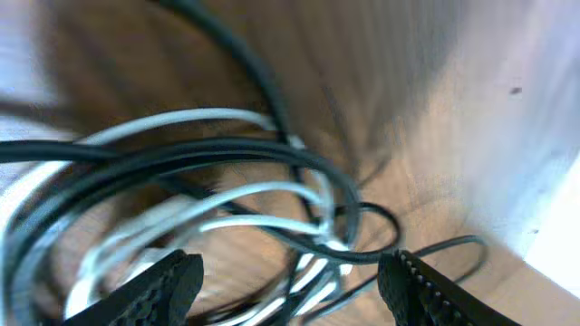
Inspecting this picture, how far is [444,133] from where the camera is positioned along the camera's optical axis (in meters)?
0.167

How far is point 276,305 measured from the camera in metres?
0.163

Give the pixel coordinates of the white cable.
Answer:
(200,115)

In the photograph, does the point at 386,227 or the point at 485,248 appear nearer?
the point at 386,227

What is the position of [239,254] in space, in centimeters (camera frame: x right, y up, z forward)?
(-2.3, -4.1, 13.1)

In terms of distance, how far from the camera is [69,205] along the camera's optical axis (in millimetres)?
78

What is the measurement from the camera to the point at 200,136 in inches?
3.53

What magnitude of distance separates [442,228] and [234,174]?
0.223 meters

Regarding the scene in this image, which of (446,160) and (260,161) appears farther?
(446,160)

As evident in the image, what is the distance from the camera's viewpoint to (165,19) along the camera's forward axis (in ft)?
0.226

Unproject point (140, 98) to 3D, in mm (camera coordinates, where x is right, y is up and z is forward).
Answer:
(-39, 17, 75)

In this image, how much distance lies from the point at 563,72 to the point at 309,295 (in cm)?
23.7

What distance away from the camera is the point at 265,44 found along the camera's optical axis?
0.278ft

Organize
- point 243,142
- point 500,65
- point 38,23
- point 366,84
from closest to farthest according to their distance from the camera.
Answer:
point 38,23
point 243,142
point 366,84
point 500,65

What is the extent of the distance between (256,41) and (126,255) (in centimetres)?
7.7

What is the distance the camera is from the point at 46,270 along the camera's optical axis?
8.7cm

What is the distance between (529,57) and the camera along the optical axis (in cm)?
17.2

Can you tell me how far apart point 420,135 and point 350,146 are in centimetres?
5.0
